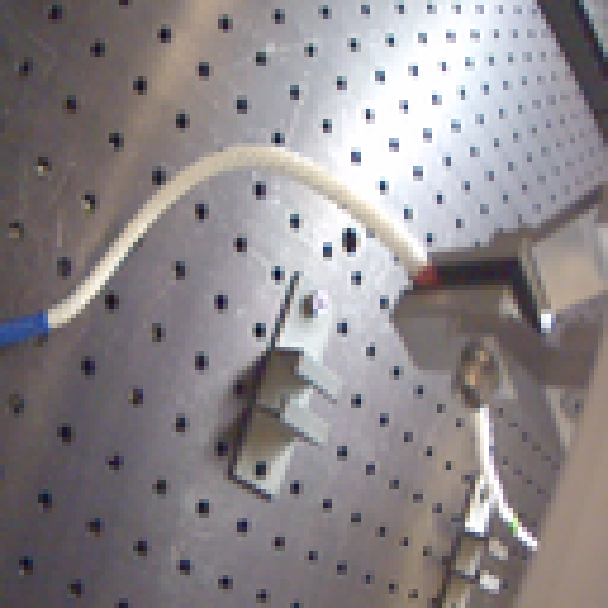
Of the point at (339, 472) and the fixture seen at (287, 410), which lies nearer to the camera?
The fixture seen at (287, 410) sits closer.
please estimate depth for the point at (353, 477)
I'd estimate 0.293 metres.
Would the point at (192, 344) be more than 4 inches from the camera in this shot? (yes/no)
Yes
